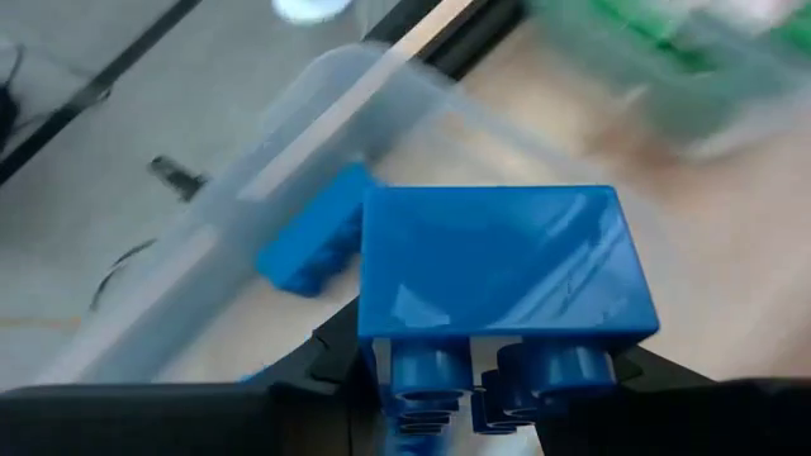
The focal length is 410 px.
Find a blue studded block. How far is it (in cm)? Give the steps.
Position in the image: (504, 293)
Opposite edges: (359, 311), (653, 309)
Apparent span = √((653 - 359)² + (311 - 309)²) = 294 px
True span ≈ 4.2 cm
Distance from the camera = focal length × true span / apparent span = 410 × 4.2 / 294 = 5.9 cm
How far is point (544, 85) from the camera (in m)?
0.223
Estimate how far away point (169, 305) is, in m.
0.198
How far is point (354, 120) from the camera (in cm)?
18.8
